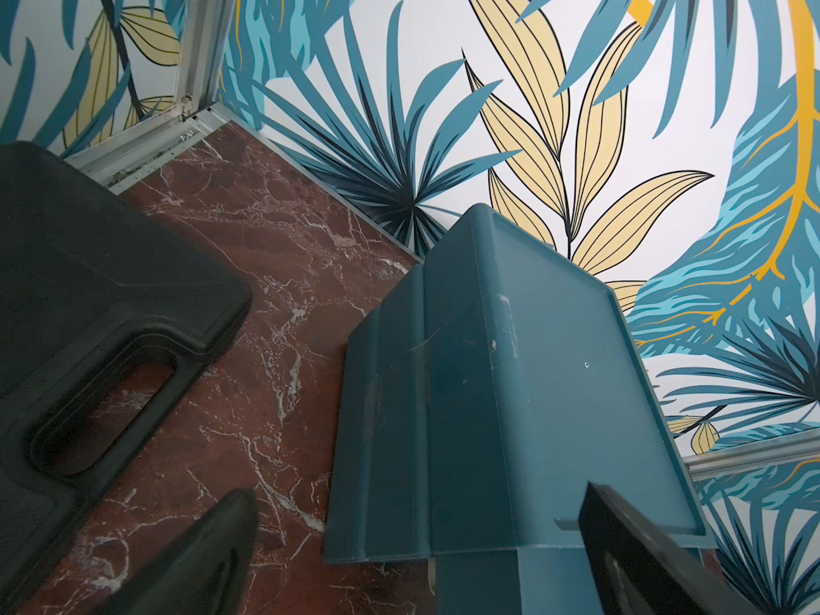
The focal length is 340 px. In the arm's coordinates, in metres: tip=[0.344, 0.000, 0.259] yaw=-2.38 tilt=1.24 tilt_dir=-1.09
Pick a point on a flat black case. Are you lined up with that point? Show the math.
Flat black case: pixel (35, 277)
Going straight down, the gripper lands at: (209, 562)
Error right in the picture ≈ -0.156 m
Error up in the picture ≈ 0.126 m
Picture right, in the arm's axes = (cos(yaw), sin(yaw)) = (cos(-2.38), sin(-2.38)) = (-0.724, -0.690)
Picture up, in the arm's axes = (-sin(yaw), cos(yaw)) = (0.690, -0.724)
Move = error right × picture right + error up × picture up = -0.156 × (-0.724, -0.690) + 0.126 × (0.690, -0.724) = (0.200, 0.016) m
Goal = tip + move = (0.344, 0.000) + (0.200, 0.016) = (0.544, 0.016) m
Distance to move = √(0.200² + 0.016²) = 0.201 m
Lined up (within 0.02 m)? 0.201 ≥ 0.02, so no
